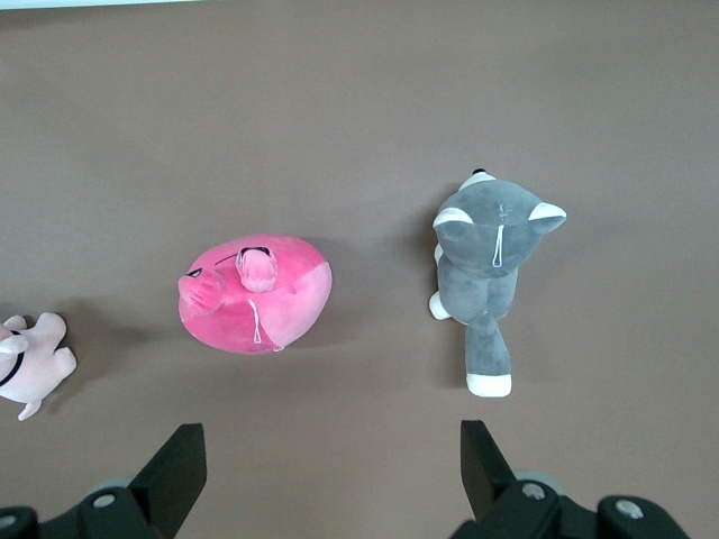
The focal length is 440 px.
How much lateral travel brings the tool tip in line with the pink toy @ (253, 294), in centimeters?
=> 10 left
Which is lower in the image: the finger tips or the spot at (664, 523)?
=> the spot at (664, 523)
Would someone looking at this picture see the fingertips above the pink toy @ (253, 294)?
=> no
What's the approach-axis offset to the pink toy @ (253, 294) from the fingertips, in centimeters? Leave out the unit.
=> 30
